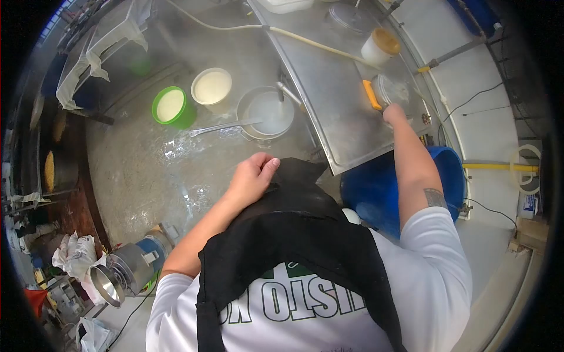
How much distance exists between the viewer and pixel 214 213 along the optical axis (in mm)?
348

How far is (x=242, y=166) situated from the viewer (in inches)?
14.39

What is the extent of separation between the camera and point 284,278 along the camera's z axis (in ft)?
0.582

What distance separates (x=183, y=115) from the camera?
128.5 centimetres

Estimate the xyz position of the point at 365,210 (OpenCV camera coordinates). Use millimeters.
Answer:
(550, 192, 1028)

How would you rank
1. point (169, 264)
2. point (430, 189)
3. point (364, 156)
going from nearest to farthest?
point (430, 189) < point (169, 264) < point (364, 156)

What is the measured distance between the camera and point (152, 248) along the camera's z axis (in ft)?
3.387

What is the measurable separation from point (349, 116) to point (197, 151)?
3.800ft

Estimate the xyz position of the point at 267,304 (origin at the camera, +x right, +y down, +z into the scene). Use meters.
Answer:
(-0.010, 0.125, 0.149)

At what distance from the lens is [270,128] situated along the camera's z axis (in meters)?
1.116

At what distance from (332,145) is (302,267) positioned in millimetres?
538

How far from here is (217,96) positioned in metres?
1.073

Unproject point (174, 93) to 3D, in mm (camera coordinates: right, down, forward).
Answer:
(-710, -591, 991)

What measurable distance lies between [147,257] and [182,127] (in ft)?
3.460

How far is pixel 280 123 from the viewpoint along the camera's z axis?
1.097 meters

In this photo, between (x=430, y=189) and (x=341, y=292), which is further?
(x=430, y=189)

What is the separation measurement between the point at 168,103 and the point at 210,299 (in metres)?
1.263

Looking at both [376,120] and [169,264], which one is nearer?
[169,264]

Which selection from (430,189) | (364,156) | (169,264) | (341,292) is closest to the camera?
(341,292)

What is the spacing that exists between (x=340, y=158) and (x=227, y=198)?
46.4 centimetres

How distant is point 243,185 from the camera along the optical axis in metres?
0.351

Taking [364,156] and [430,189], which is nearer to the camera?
[430,189]

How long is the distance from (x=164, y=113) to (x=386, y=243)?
1346 millimetres
